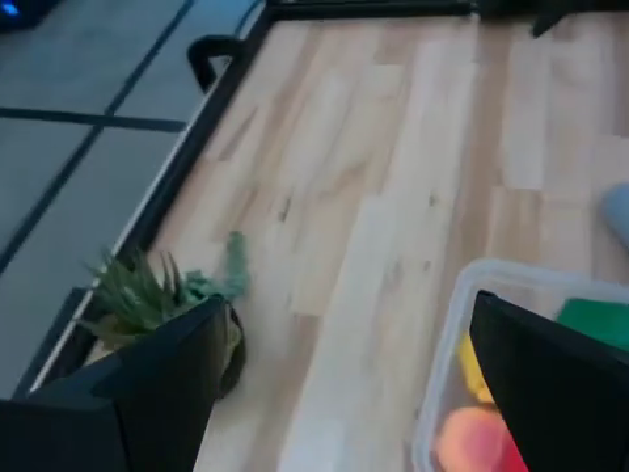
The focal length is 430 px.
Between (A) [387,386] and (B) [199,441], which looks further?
(A) [387,386]

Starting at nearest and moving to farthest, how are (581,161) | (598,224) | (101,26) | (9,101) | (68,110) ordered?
(598,224) < (581,161) < (68,110) < (9,101) < (101,26)

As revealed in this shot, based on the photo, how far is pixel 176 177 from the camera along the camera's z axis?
0.52 meters

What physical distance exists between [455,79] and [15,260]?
1871 mm

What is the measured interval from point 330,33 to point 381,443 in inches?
22.21

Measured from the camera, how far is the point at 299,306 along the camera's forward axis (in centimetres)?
40.9

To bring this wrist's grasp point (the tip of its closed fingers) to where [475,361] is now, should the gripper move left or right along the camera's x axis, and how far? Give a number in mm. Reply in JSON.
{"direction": "right", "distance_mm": 111}

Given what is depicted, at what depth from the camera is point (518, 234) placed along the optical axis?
1.326ft

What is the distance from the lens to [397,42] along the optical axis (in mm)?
598

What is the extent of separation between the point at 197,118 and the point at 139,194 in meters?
1.35

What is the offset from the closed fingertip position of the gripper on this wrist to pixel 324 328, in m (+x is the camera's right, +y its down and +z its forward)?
(0.001, 0.065, 0.282)

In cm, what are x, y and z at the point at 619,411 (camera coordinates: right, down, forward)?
(4.4, 2.5, 6.1)

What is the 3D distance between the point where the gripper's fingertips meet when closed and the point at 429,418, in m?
0.20

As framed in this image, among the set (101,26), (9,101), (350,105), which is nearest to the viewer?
(350,105)

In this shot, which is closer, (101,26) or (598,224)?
(598,224)

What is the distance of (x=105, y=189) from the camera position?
184.1 centimetres

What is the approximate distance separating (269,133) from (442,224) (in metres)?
0.25

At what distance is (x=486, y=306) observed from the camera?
0.323 feet

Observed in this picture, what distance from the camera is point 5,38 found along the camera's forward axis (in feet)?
9.55

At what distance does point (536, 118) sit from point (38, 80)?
2.89 m

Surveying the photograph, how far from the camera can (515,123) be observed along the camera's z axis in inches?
18.79

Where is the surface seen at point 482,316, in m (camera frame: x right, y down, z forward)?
(0.039, 0.019, 0.099)

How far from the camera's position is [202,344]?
0.286ft

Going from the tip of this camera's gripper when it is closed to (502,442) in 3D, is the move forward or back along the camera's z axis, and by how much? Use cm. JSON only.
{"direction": "forward", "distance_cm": 16.6}

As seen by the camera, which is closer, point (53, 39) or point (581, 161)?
point (581, 161)

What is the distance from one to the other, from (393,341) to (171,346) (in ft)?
1.05

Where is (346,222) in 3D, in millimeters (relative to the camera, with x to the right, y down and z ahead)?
(34, -14, 451)
